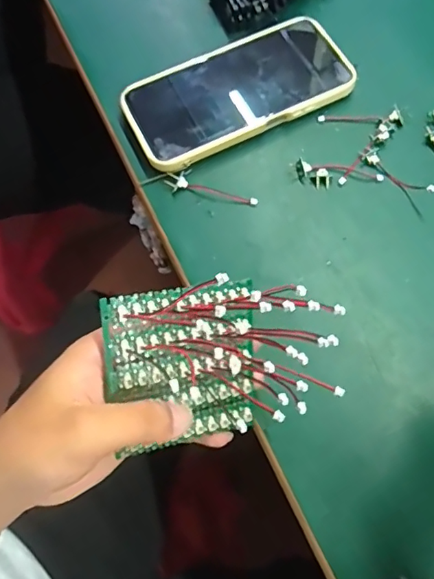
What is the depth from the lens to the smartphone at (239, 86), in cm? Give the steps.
Edges: (134, 137), (338, 47)
Actual size across the view ≈ 17.0 cm
Size in the image = √((338 - 134)² + (137 - 47)²) = 223 px
Focal length ≈ 510 px
Distance from the camera = focal length · actual size / size in the image = 510 · 17.0 / 223 = 38.9 cm
